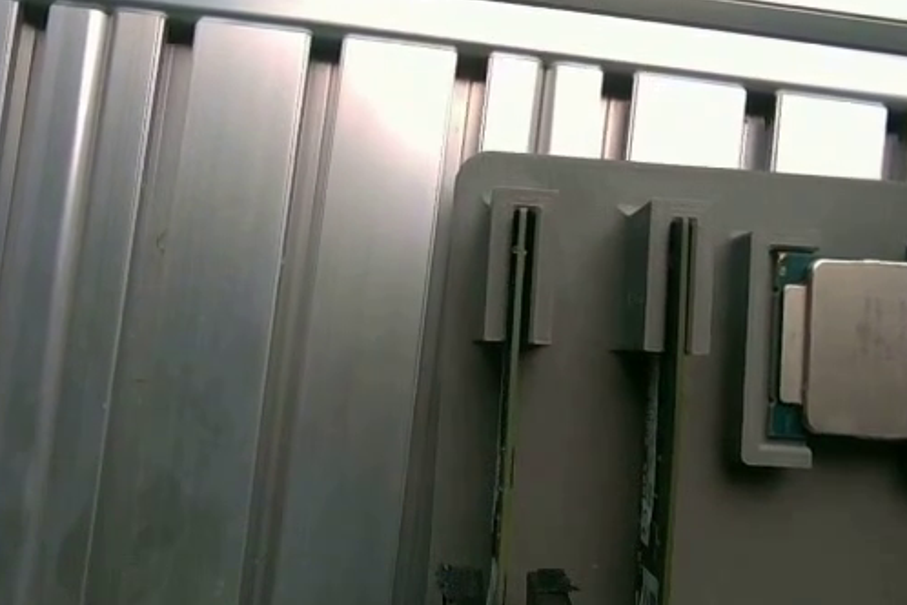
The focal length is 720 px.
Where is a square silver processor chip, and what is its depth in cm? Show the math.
Position in the image: (882, 378)
Edge pixels: (879, 438), (888, 263)
Size in pixels = √((888 − 879)² + (438 − 263)²) = 175 px
Actual size ≈ 4.2 cm
Depth = focal length × actual size / size in pixels = 720 × 4.2 / 175 = 17.3 cm
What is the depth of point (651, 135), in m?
0.194
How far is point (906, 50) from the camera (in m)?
0.201
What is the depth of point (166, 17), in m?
0.194
